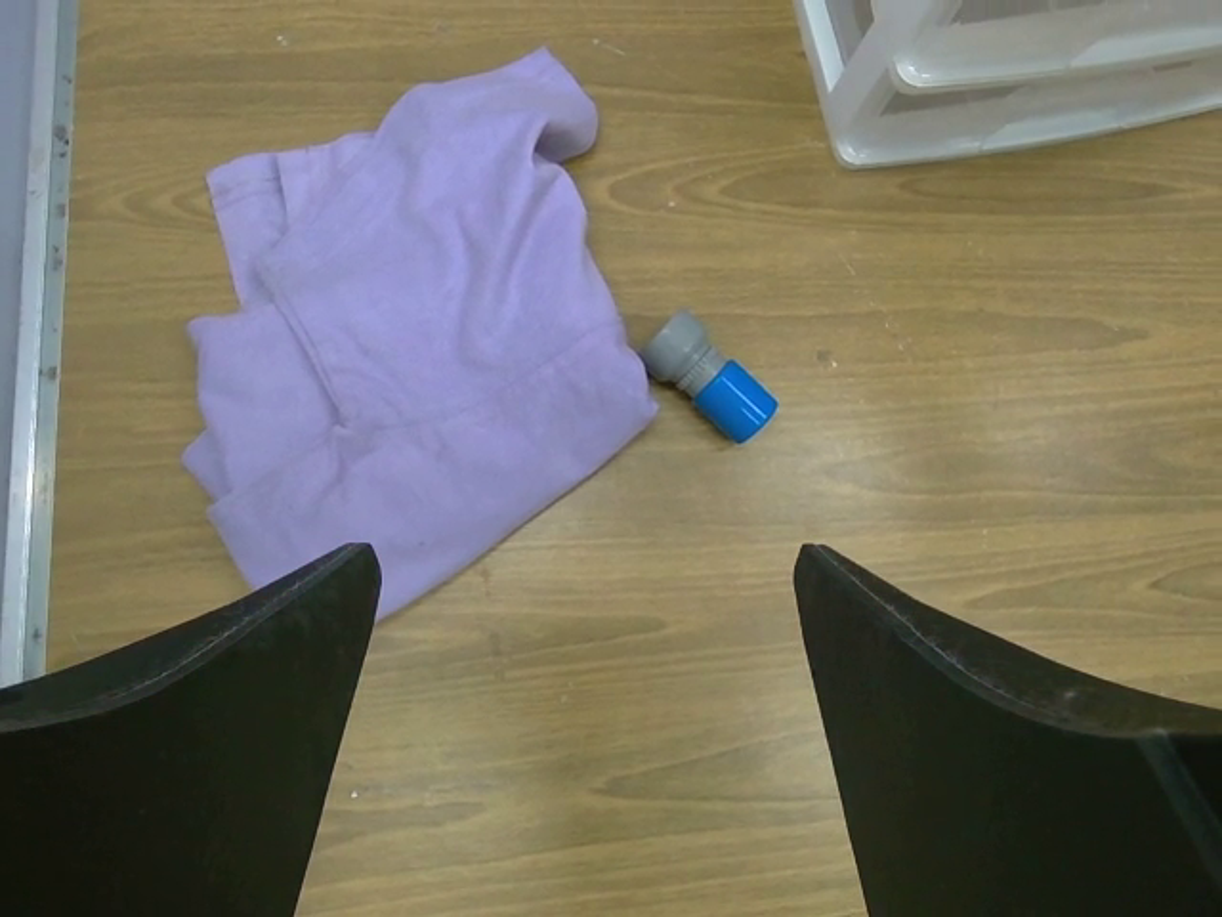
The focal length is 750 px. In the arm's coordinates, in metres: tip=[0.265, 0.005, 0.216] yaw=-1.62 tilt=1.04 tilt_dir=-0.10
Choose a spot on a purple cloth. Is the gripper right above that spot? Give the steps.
Purple cloth: pixel (421, 325)
Spot straight below the gripper: (562, 579)
Error right in the image ≈ -0.062 m
Error up in the image ≈ 0.107 m
Image right, in the arm's axes = (cos(yaw), sin(yaw)) = (cos(-1.62), sin(-1.62)) = (-0.049, -0.999)
Image up, in the arm's axes = (-sin(yaw), cos(yaw)) = (0.999, -0.049)
Move = error right × image right + error up × image up = -0.062 × (-0.049, -0.999) + 0.107 × (0.999, -0.049) = (0.110, 0.057) m
Goal = tip + move = (0.265, 0.005) + (0.110, 0.057) = (0.375, 0.062) m
Distance to move = √(0.110² + 0.057²) = 0.124 m
Lined up (within 0.02 m)? 0.124 ≥ 0.02, so no
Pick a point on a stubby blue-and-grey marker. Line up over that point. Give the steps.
Stubby blue-and-grey marker: pixel (711, 379)
Spot straight below the gripper: (562, 579)
Error right in the image ≈ 0.066 m
Error up in the image ≈ 0.088 m
Image right, in the arm's axes = (cos(yaw), sin(yaw)) = (cos(-1.62), sin(-1.62)) = (-0.049, -0.999)
Image up, in the arm's axes = (-sin(yaw), cos(yaw)) = (0.999, -0.049)
Move = error right × image right + error up × image up = 0.066 × (-0.049, -0.999) + 0.088 × (0.999, -0.049) = (0.085, -0.070) m
Goal = tip + move = (0.265, 0.005) + (0.085, -0.070) = (0.350, -0.065) m
Distance to move = √(0.085² + (-0.070)²) = 0.110 m
Already lined up (within 0.02 m)? 0.110 ≥ 0.02, so no
